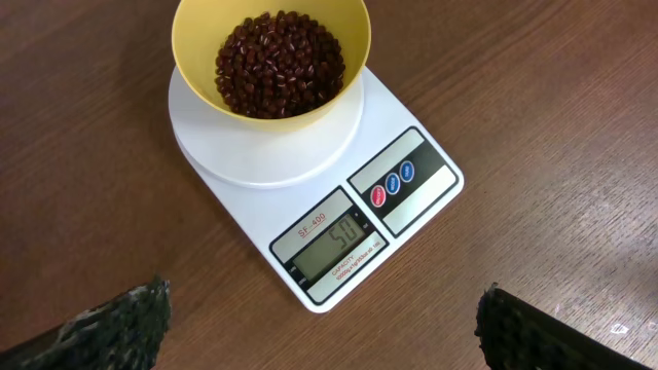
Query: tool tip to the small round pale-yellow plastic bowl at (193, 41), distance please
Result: The small round pale-yellow plastic bowl is 195mm away.
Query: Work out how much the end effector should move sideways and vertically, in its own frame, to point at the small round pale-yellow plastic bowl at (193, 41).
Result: It's 88mm left and 62mm up.
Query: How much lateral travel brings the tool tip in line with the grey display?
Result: 4mm right to line up with the grey display.
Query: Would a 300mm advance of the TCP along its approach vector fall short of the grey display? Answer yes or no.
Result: no
